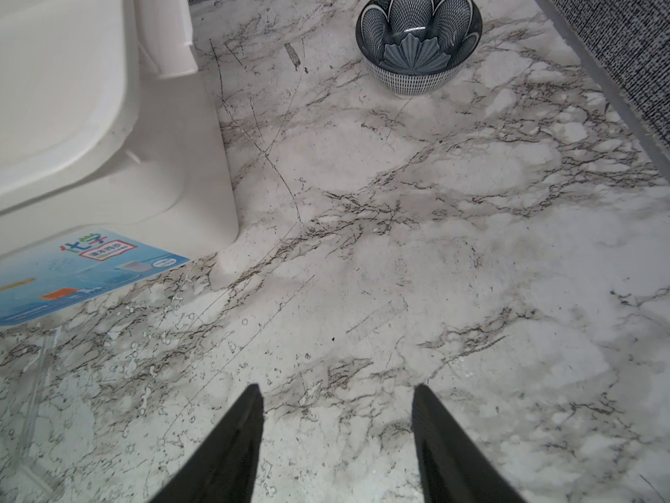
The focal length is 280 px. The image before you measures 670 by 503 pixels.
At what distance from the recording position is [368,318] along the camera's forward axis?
247 millimetres

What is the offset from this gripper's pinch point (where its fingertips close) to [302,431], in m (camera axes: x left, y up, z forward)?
(0.026, -0.088, 0.136)

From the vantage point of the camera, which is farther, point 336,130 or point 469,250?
point 336,130

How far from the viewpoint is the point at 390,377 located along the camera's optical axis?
233 millimetres

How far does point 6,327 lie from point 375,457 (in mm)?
382

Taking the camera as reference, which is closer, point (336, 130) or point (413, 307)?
point (413, 307)

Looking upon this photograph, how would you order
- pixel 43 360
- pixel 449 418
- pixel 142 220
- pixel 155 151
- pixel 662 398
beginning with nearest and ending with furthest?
pixel 449 418 < pixel 155 151 < pixel 142 220 < pixel 662 398 < pixel 43 360

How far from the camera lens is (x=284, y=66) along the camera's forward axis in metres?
0.338

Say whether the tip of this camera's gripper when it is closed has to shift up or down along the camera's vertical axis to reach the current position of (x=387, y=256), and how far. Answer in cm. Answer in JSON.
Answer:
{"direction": "up", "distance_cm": 4.3}

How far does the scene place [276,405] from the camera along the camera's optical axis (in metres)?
0.239

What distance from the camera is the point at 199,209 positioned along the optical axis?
0.687 ft

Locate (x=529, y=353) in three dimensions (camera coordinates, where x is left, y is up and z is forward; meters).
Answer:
(-0.154, -0.076, 0.224)

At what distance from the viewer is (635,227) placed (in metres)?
0.237

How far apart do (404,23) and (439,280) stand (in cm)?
25.3

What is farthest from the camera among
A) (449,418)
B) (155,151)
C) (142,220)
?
(142,220)

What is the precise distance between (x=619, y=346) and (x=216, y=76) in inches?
18.82

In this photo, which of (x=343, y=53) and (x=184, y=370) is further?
(x=343, y=53)

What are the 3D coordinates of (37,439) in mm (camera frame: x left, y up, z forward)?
(264, -156, 259)

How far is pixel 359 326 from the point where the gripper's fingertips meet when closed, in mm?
153

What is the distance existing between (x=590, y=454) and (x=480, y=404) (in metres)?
0.075

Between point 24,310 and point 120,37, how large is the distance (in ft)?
0.823

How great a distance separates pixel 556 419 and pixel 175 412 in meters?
0.305

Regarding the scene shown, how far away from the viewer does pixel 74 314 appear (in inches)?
11.30

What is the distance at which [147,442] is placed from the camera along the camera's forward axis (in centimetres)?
24.6

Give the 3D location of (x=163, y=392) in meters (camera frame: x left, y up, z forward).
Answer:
(0.151, -0.117, 0.255)

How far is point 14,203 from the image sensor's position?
0.119 m

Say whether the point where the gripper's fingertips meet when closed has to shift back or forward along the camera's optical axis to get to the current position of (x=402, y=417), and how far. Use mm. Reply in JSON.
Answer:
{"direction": "forward", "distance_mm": 129}
